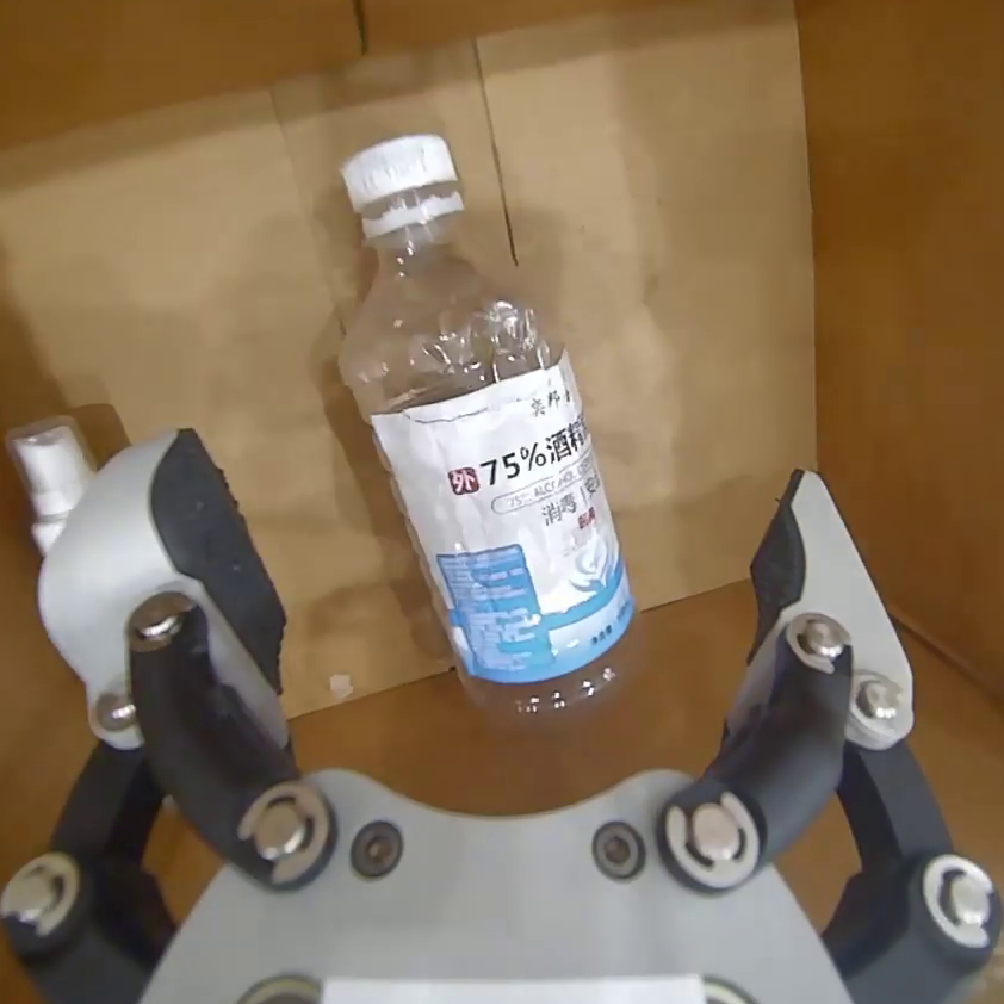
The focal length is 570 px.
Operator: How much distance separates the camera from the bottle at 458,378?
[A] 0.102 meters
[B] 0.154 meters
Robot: B
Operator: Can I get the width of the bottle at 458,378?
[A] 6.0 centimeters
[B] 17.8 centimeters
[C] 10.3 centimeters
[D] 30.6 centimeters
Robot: A
